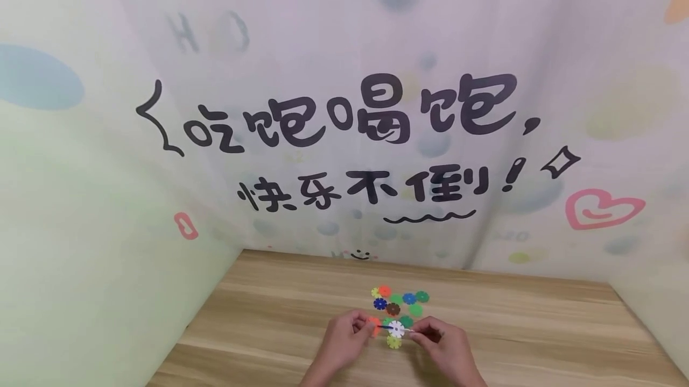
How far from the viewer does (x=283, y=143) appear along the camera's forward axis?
0.509 metres

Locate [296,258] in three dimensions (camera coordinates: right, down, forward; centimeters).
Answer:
(-14.9, 21.8, 78.1)

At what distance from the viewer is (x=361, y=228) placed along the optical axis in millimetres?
666

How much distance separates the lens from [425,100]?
421 mm

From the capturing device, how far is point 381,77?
0.417m

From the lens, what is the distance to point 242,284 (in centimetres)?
69.6

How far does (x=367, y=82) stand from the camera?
42.8cm

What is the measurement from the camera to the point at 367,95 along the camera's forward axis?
0.440 m

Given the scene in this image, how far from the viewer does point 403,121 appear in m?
0.453

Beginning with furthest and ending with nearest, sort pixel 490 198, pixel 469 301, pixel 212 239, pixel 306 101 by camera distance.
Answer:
pixel 212 239, pixel 469 301, pixel 490 198, pixel 306 101

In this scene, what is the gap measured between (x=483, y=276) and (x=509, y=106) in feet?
1.614

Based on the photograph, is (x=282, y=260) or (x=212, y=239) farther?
(x=282, y=260)

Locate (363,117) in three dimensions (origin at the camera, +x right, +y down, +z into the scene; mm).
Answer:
(33, -152, 466)

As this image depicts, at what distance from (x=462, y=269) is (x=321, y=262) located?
1.293 feet

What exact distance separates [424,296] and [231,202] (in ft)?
1.794

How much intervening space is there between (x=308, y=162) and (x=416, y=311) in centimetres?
45.9

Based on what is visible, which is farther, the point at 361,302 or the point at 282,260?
the point at 282,260

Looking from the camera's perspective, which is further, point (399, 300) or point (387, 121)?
point (399, 300)

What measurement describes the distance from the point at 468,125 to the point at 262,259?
67.8cm

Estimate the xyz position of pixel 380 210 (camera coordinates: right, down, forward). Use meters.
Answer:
(0.081, 0.043, 0.604)

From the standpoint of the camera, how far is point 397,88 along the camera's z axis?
422 mm

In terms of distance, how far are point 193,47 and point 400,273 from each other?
0.708 metres

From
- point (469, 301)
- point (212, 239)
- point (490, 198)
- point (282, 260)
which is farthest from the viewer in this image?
point (282, 260)
